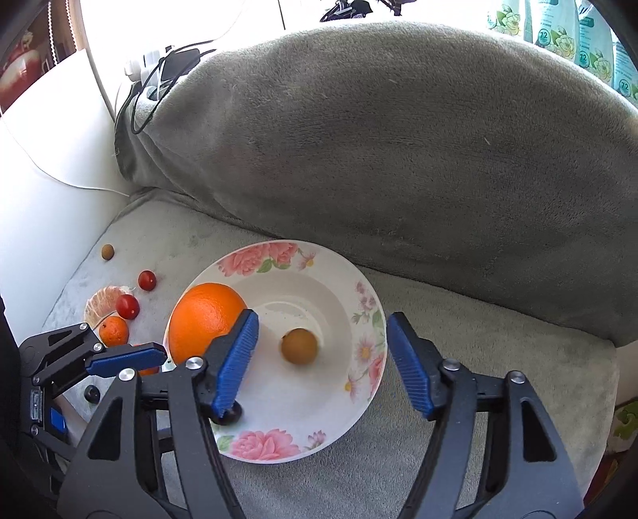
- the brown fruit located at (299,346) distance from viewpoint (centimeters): 16.2
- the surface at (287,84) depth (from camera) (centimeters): 11.9
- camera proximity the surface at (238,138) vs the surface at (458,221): surface at (458,221)
